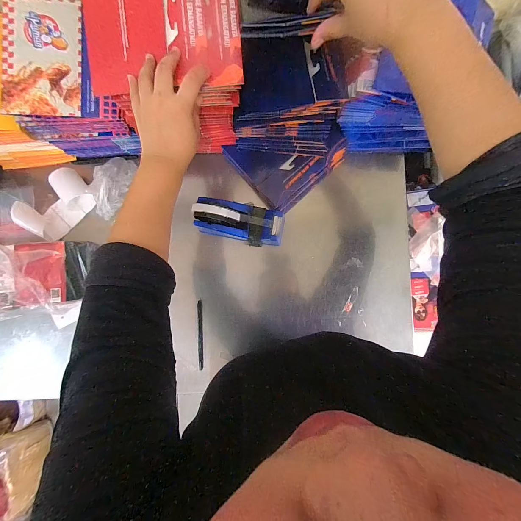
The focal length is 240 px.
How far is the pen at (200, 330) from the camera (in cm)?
48.8
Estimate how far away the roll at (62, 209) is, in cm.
48.0
